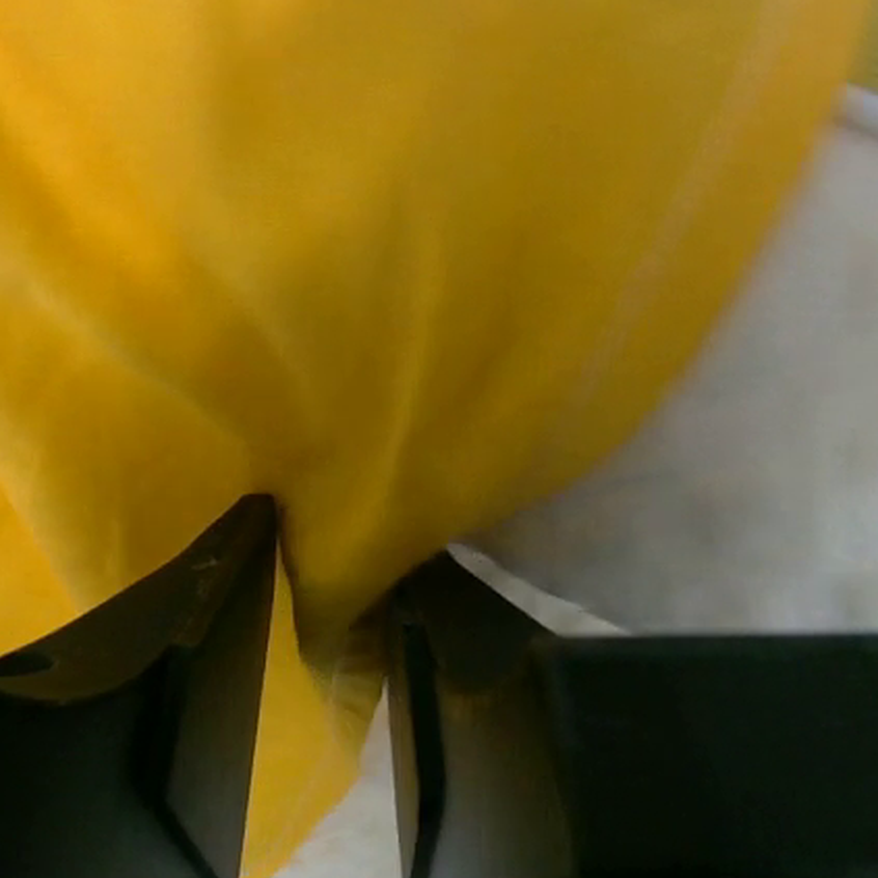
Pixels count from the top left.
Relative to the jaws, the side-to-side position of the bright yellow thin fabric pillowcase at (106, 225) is 39 millimetres to the left.
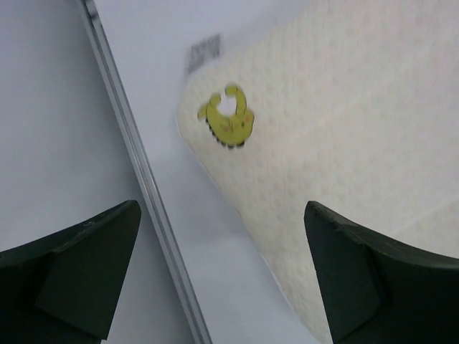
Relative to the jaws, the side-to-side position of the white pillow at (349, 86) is 107 millimetres to the right.
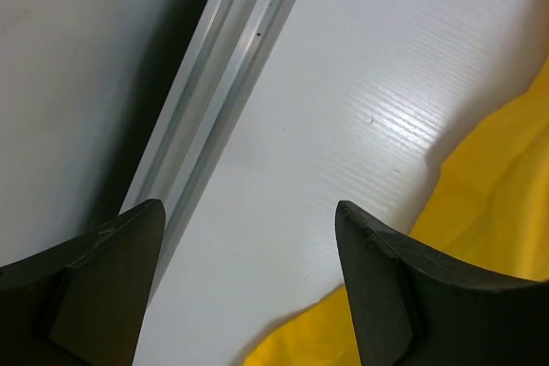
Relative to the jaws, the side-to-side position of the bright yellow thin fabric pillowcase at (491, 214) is 157 millimetres to the right.
